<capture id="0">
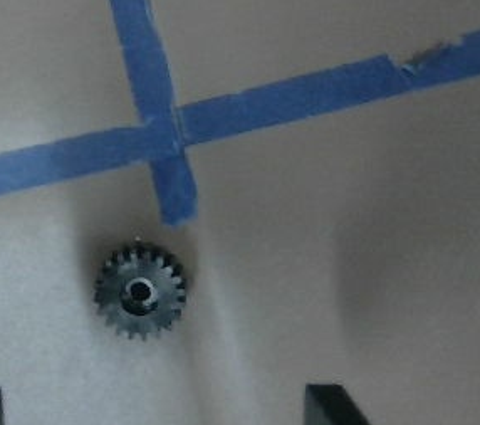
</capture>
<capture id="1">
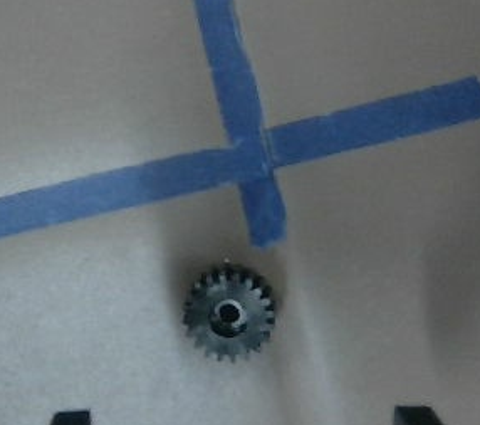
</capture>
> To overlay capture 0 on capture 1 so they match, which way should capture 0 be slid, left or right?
Right
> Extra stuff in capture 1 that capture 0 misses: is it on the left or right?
Left
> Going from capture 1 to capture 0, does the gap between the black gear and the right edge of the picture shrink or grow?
Grow
